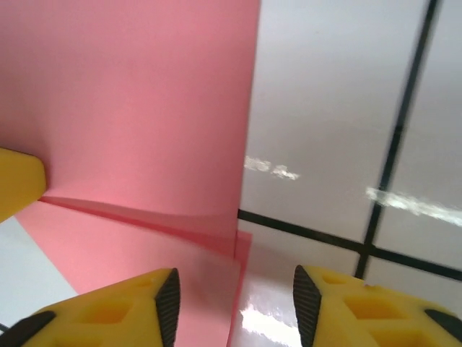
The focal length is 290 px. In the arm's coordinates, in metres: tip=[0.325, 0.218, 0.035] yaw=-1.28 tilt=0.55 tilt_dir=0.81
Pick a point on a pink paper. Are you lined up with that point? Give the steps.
Pink paper: at (97, 252)
Spot straight below the gripper: (253, 261)
Offset right in the picture: about -0.079 m
Offset up in the picture: about -0.001 m
Picture right, in the arm's axes = (cos(yaw), sin(yaw)) = (cos(-1.28), sin(-1.28)) = (0.287, -0.958)
Picture up, in the arm's axes = (-sin(yaw), cos(yaw)) = (0.958, 0.287)
Move = offset right * picture right + offset up * picture up = -0.079 * (0.287, -0.958) + (-0.001) * (0.958, 0.287) = (-0.024, 0.075) m
Target = tip + move = (0.325, 0.218) + (-0.024, 0.075) = (0.301, 0.293) m
Length of the move = sqrt((-0.024)^2 + 0.075^2) = 0.079 m
Lined up (within 0.02 m)? 0.079 >= 0.02, so no
